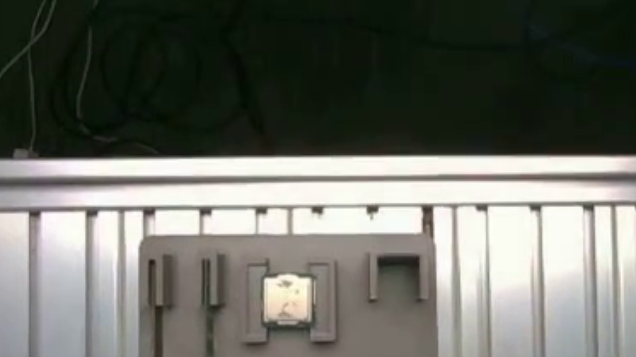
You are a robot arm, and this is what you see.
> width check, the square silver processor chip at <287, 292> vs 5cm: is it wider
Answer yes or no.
no
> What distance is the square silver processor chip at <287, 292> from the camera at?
approx. 0.460m
